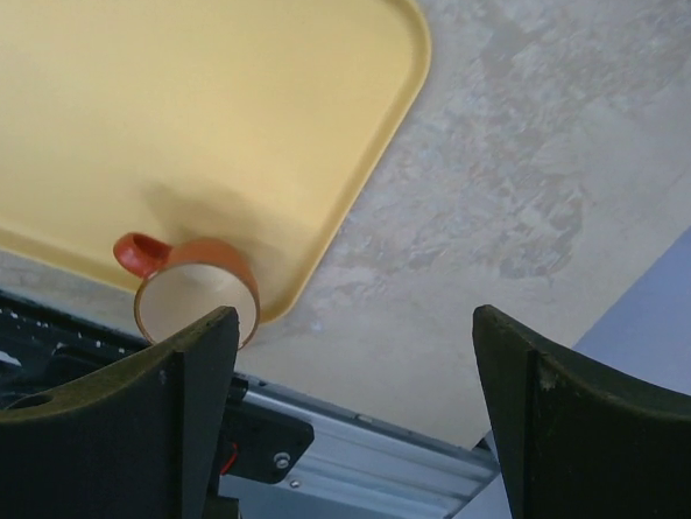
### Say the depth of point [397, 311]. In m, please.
Somewhere near 0.339 m.

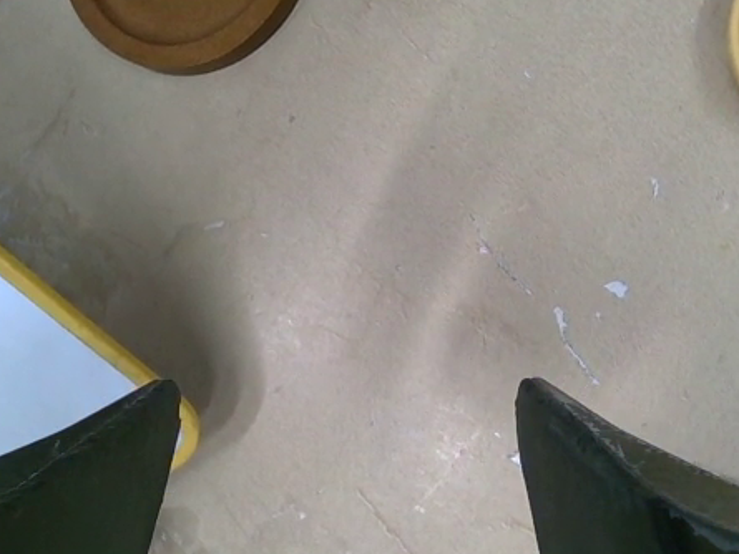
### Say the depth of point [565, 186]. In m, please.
Somewhere near 0.227 m.

